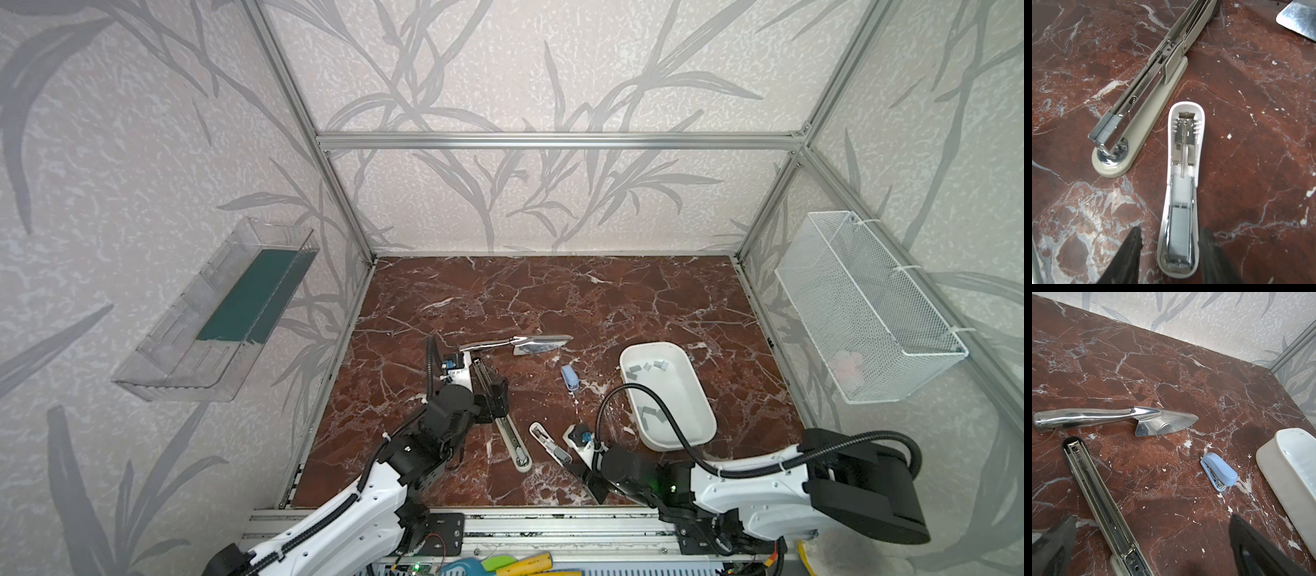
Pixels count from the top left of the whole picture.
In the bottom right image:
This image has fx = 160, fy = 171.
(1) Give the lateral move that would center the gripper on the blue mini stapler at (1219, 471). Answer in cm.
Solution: right by 11.4 cm
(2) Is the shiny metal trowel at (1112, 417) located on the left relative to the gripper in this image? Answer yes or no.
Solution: yes
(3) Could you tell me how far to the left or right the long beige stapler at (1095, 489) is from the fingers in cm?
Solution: left by 6.4 cm
